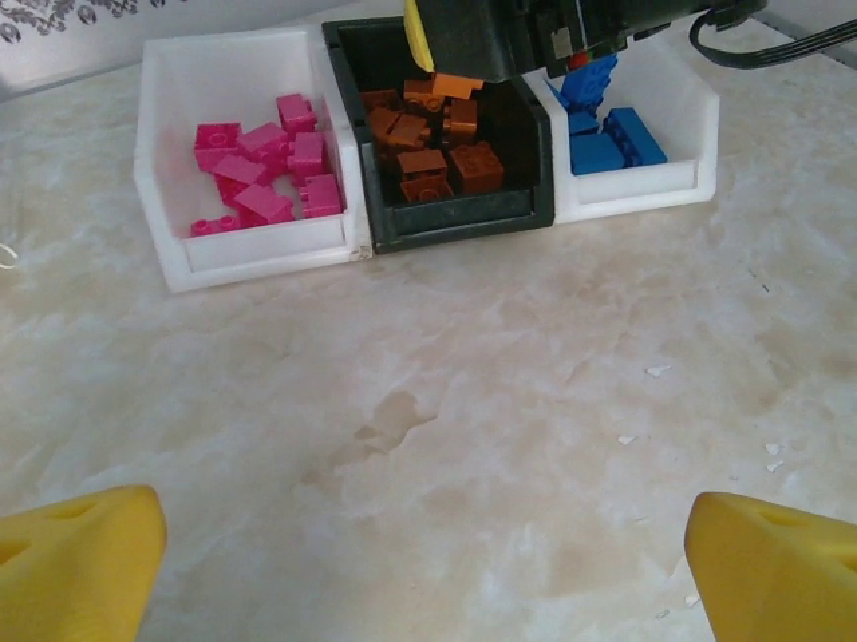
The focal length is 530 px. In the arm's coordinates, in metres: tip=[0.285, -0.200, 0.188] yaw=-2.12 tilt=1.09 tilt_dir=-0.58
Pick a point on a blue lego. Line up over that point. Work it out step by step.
Blue lego: at (638, 146)
Spot straight below the gripper: (396, 634)
Gap right in the picture ~ 0.163 m
Gap up in the picture ~ 0.305 m
Picture right, in the arm's axes = (cos(yaw), sin(yaw)) = (cos(-2.12), sin(-2.12)) = (-0.522, -0.853)
Picture up, in the arm's axes = (-sin(yaw), cos(yaw)) = (0.853, -0.522)
Move = gap right * picture right + gap up * picture up = 0.163 * (-0.522, -0.853) + 0.305 * (0.853, -0.522) = (0.175, -0.298) m
Goal = tip + move = (0.285, -0.200) + (0.175, -0.298) = (0.460, -0.498) m
Length of the move = sqrt(0.175**2 + (-0.298)**2) = 0.346 m
Lined up before moving (within 0.02 m)? 0.346 >= 0.02, so no
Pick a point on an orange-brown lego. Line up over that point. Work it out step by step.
Orange-brown lego: at (445, 86)
Spot straight below the gripper: (396, 634)
Gap right in the picture ~ 0.020 m
Gap up in the picture ~ 0.325 m
Picture right, in the arm's axes = (cos(yaw), sin(yaw)) = (cos(-2.12), sin(-2.12)) = (-0.522, -0.853)
Picture up, in the arm's axes = (-sin(yaw), cos(yaw)) = (0.853, -0.522)
Move = gap right * picture right + gap up * picture up = 0.020 * (-0.522, -0.853) + 0.325 * (0.853, -0.522) = (0.267, -0.187) m
Goal = tip + move = (0.285, -0.200) + (0.267, -0.187) = (0.552, -0.387) m
Length of the move = sqrt(0.267**2 + (-0.187)**2) = 0.326 m
Lined up before moving (within 0.02 m)? 0.326 >= 0.02, so no
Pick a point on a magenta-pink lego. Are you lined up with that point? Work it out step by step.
Magenta-pink lego: at (216, 141)
Spot straight below the gripper: (396, 634)
Gap right in the picture ~ -0.145 m
Gap up in the picture ~ 0.310 m
Picture right, in the arm's axes = (cos(yaw), sin(yaw)) = (cos(-2.12), sin(-2.12)) = (-0.522, -0.853)
Picture up, in the arm's axes = (-sin(yaw), cos(yaw)) = (0.853, -0.522)
Move = gap right * picture right + gap up * picture up = -0.145 * (-0.522, -0.853) + 0.310 * (0.853, -0.522) = (0.340, -0.038) m
Goal = tip + move = (0.285, -0.200) + (0.340, -0.038) = (0.625, -0.238) m
Length of the move = sqrt(0.340**2 + (-0.038)**2) = 0.342 m
Lined up (within 0.02 m)? 0.342 >= 0.02, so no
